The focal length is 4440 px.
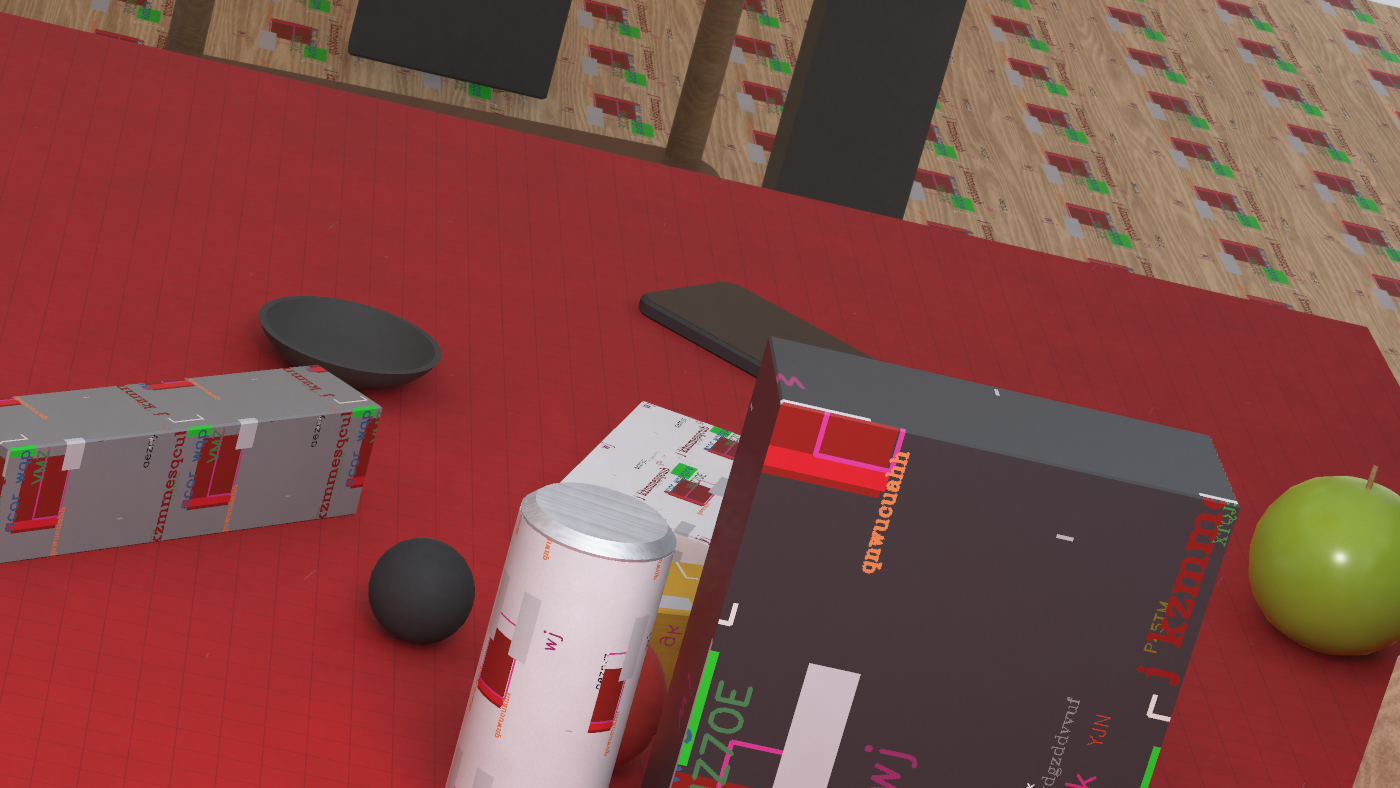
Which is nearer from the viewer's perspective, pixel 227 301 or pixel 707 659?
pixel 707 659

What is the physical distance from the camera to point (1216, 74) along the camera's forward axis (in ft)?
18.965

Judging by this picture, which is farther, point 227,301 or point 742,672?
point 227,301

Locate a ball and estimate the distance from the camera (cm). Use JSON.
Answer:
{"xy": [421, 591], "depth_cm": 163.2}

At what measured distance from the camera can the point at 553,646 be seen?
145.2 centimetres

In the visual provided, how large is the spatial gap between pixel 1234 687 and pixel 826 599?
1.373 ft

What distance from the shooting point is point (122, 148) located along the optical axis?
2.081 meters

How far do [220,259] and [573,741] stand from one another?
22.40 inches

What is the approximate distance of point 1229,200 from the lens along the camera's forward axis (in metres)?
5.257

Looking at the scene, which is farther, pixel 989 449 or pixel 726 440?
pixel 726 440

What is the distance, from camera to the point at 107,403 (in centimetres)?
166.7

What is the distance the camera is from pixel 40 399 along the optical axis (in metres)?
1.654

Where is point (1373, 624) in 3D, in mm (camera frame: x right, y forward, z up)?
(281, 1850, -96)

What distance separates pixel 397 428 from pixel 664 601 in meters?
0.234

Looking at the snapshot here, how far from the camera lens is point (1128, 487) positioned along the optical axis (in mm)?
1438

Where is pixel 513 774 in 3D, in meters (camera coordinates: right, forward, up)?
(-0.062, 1.469, -0.126)

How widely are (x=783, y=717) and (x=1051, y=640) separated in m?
0.092

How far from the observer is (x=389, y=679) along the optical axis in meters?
1.621
